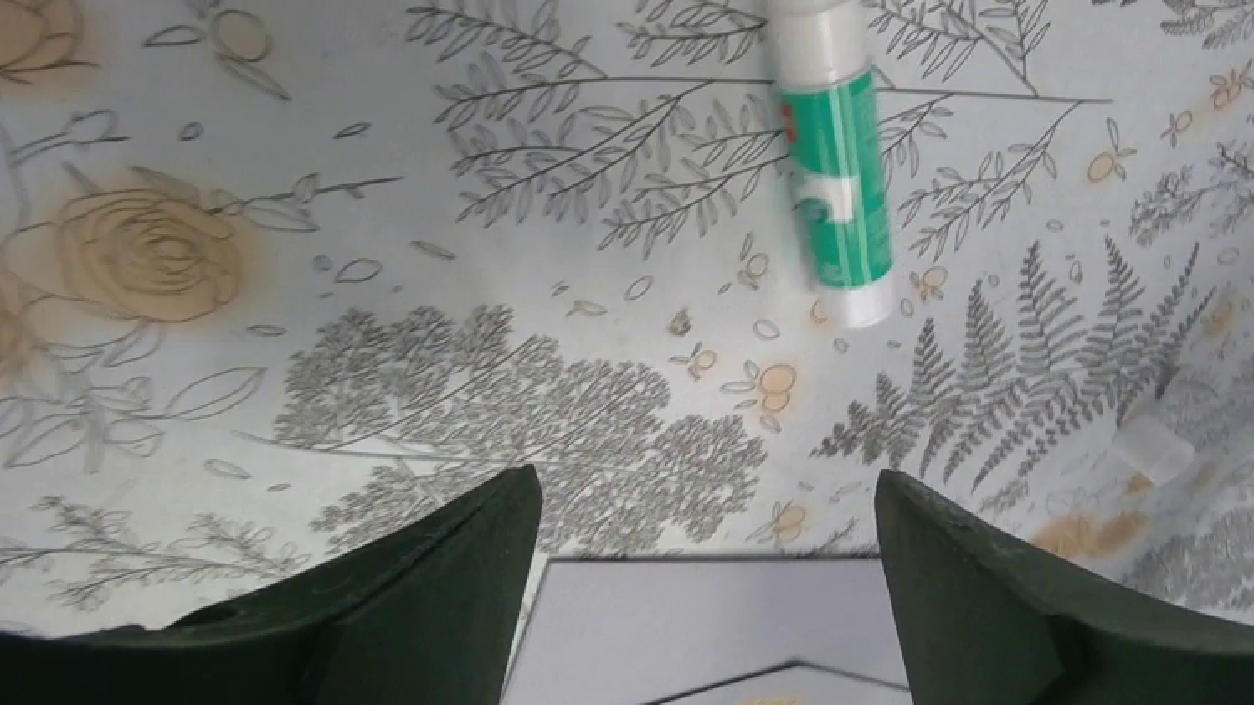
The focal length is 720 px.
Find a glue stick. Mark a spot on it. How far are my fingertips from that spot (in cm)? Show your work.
Where the fingertips would meet: at (702, 483), depth ≈ 14.9 cm
Glue stick: at (811, 71), depth ≈ 15.1 cm
Ahead = object depth - fingertip depth = 15.1 - 14.9 = 0.2 cm
Right of the fingertips ≈ 2.3 cm
Down from the fingertips ≈ -8.6 cm
Total distance = √(ahead² + right² + down²) = √(0.2² + 2.3² + (-8.6)²) = 8.9 cm
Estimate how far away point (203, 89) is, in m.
0.118
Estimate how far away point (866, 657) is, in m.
0.305
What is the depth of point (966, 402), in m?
0.238
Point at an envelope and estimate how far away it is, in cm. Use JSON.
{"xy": [682, 652], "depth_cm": 25.9}
